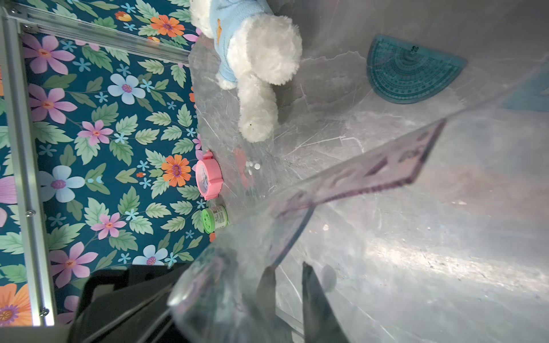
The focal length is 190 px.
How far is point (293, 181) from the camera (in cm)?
36.1
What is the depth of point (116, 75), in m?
0.59
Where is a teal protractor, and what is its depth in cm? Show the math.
Pixel: (410, 72)
Opposite edges: (367, 63), (447, 85)
Size in the image = sqrt((447 - 367)^2 + (85 - 63)^2) = 83 px
True size ≈ 8.9 cm
Depth = focal length * true size / size in the image = 190 * 8.9 / 83 = 20.4 cm
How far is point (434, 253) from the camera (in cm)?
21.3
